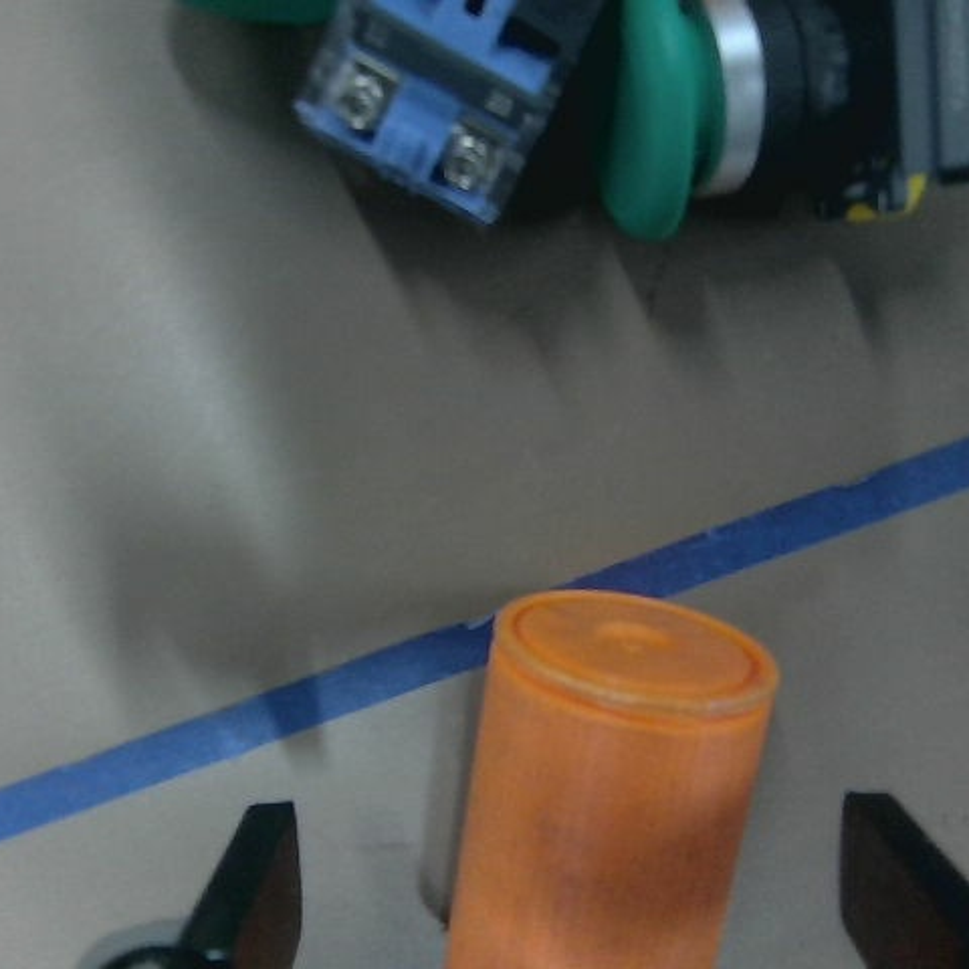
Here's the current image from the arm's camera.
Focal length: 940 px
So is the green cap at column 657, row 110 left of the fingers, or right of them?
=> right
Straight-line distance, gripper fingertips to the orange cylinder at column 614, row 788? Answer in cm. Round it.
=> 3
